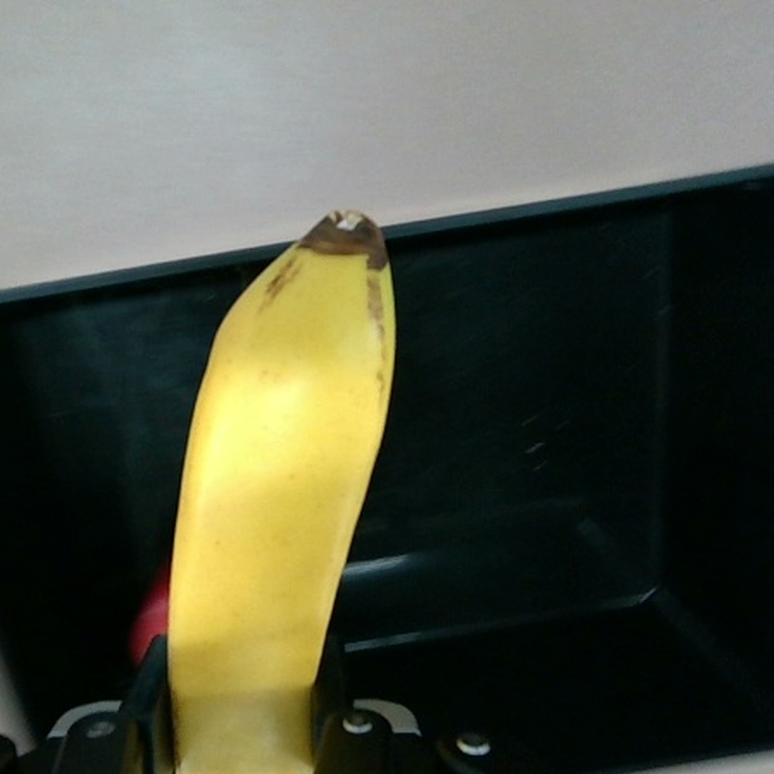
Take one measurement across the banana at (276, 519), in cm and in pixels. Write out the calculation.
Actual span ≈ 3.4 cm
Edge pixels: (179, 500), (351, 535)
Span in the image = sqrt((351 - 179)^2 + (535 - 500)^2) = 176 px
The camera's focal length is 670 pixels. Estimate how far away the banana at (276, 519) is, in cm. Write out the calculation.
Distance = focal length * actual span / span in the image = 670 * 3.4 / 176 = 12.9 cm
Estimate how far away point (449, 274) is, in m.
0.30
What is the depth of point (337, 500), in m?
0.12
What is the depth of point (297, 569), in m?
0.13
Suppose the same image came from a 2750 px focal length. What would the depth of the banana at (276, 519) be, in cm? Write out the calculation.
Distance = focal length * actual span / span in the image = 2750 * 3.4 / 176 = 53.1 cm
